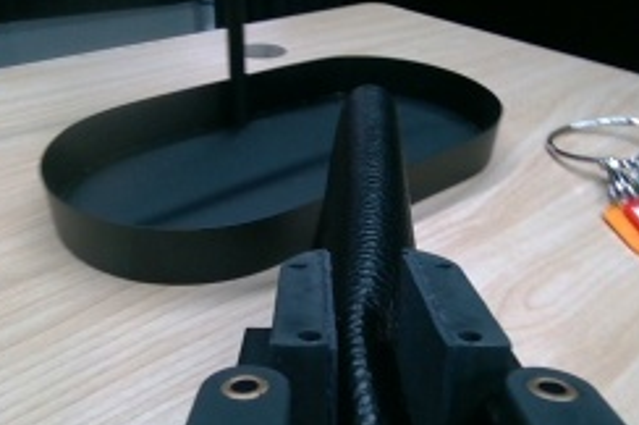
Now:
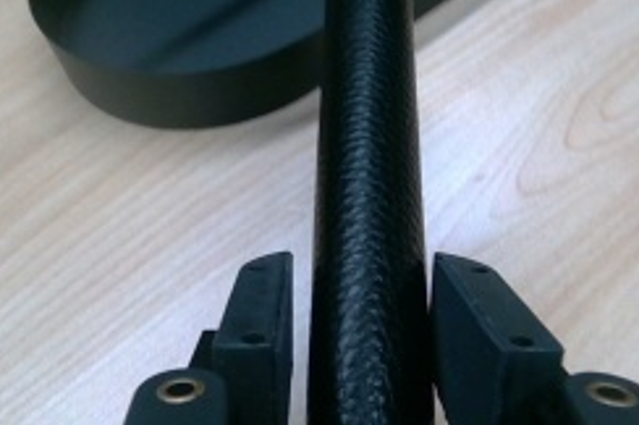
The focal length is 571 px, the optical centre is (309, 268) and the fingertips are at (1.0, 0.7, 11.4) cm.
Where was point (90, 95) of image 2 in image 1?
[74, 248]
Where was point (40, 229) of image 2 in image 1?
out of view
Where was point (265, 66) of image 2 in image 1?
[241, 233]
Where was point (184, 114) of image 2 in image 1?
[162, 266]
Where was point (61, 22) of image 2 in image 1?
[61, 189]
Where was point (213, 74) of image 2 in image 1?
[199, 234]
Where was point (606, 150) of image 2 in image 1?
[532, 332]
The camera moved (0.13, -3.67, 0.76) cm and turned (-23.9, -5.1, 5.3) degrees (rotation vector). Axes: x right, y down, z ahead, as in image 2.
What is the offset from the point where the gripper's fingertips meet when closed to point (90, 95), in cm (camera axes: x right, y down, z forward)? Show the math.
In image 1: (74, 248)
Lens distortion: small
Corrected for the turn = (74, 248) rotated by (23.9, 5.1, -5.3) degrees = (100, 19)
Shift in y = 19 − 95 = -76 px
Pixels from centre = 19 − 268 = -249 px
Depth = (focal length × move down − pixels from centre × move ahead) ÷ shift = (571 × (-3.67) − (-249) × 0.76) ÷ (-76) = (-2095.57 − (-189.24)) ÷ (-76) = -1906.33 ÷ (-76) = 25.1 cm
Right of the camera = (x − centre x) × depth ÷ focal length = (90 − 309) × 25.1 ÷ 571 = -9.6 cm
Down from the camera = (y − centre y) × depth ÷ focal length = (95 − 268) × 25.1 ÷ 571 = -7.6 cm
From the fingertips = (right, down, depth) − fingertips = (-9.6, -7.6, 25.1) − (1.0, 0.7, 11.4) = (-10.6, -8.3, 13.7) cm
Between the fingers? no
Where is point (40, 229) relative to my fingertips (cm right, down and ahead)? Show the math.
In image 1: out of view, so can't triangulate
Estimated depth ≈ 22.2 cm
Right of the camera = (x − centre x) × depth ÷ focal length = (40 − 309) × 22.2 ÷ 571 = -10.5 cm
Down from the camera = (y − centre y) × depth ÷ focal length = (229 − 268) × 22.2 ÷ 571 = -1.5 cm
From the fingertips = (right, down, depth) − fingertips = (-10.5, -1.5, 22.2) − (1.0, 0.7, 11.4) = (-11.5, -2.2, 10.8) cm
Between the fingers? no
